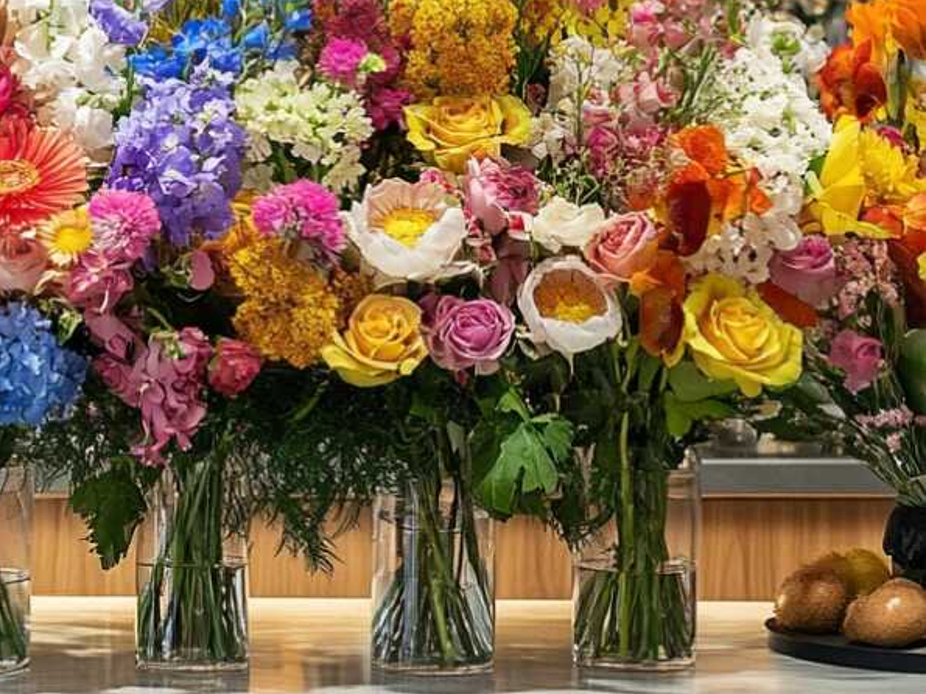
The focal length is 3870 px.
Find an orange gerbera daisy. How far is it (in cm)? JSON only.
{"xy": [21, 176], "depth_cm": 314.6}
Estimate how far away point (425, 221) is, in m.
3.185
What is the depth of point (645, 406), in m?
3.313
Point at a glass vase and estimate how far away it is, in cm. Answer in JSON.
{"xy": [193, 570], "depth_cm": 334.9}
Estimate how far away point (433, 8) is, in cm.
318.2
